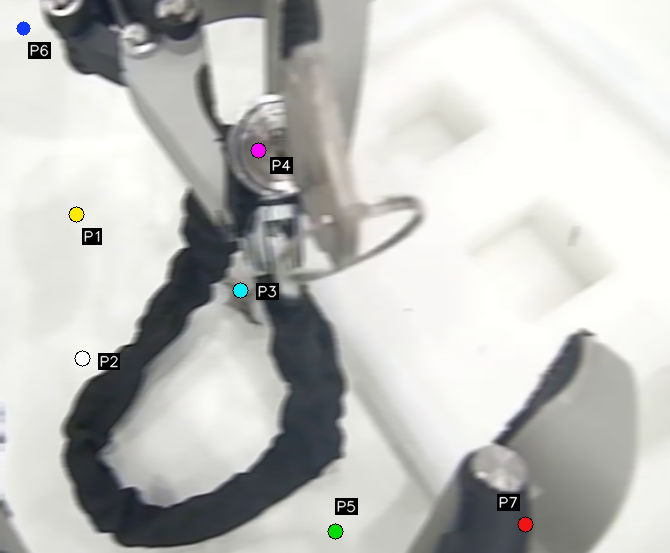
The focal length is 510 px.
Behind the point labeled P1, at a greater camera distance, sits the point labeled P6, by 6.9 centimeters.
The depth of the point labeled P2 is 27.7 centimeters.
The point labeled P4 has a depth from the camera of 9.9 centimeters.
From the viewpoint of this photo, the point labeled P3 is 27.9 centimeters away.
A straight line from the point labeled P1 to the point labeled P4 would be 26.9 centimeters long.
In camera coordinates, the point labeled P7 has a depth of 7.5 centimeters.
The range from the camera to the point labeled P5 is 24.0 centimeters.
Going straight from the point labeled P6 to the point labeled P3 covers 31.2 centimeters.
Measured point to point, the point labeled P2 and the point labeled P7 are 27.1 centimeters apart.
